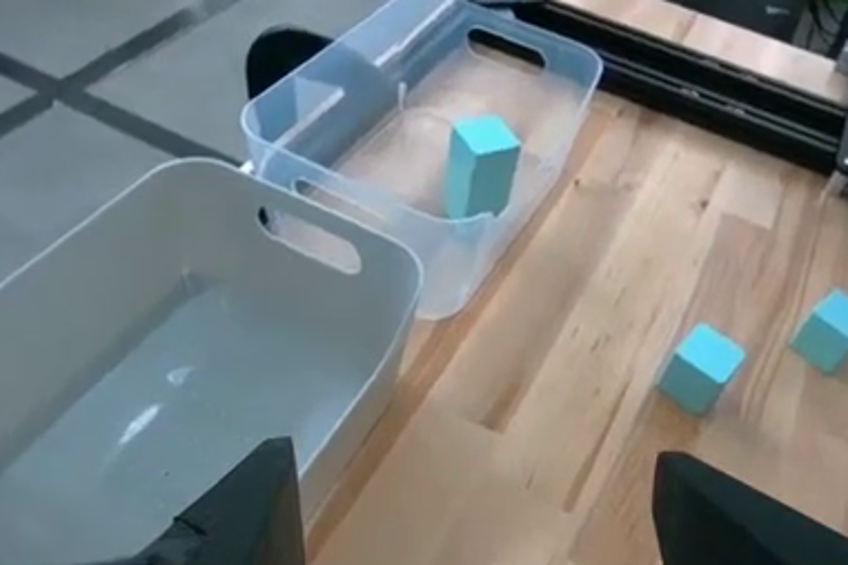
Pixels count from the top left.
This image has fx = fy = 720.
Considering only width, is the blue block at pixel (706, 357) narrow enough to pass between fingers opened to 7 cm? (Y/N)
Y
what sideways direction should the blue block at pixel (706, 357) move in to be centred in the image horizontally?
Left
